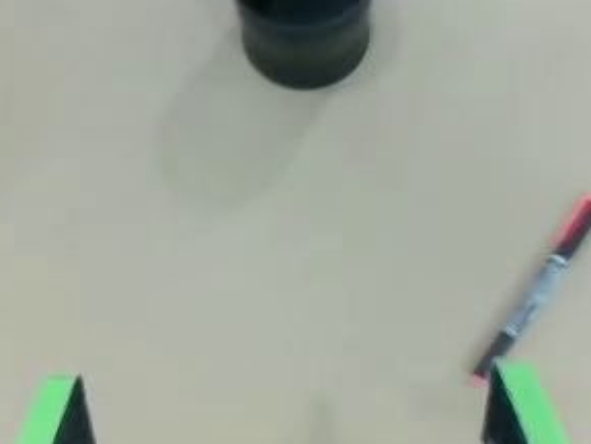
Find the depth of point <95, 95>. Roughly is fine. Write numbers in words. Answer: Four hundred sixty-four millimetres
Work out how far point <122, 235> is from point <485, 183>. Roughly is fine. Write numbers in words. Answer: Two hundred twenty-five millimetres
Looking at this photo, what's the depth of point <122, 70>? Roughly is fine. Write numbers in words. Answer: Four hundred sixty-five millimetres
From where this photo was taken, how far away is point <407, 167>? Roughly is fine. Write numbers in words. Answer: Four hundred forty-eight millimetres
What's the range from the camera to point <122, 412>? Roughly is fine. Write numbers in words. Answer: Four hundred thirty-six millimetres
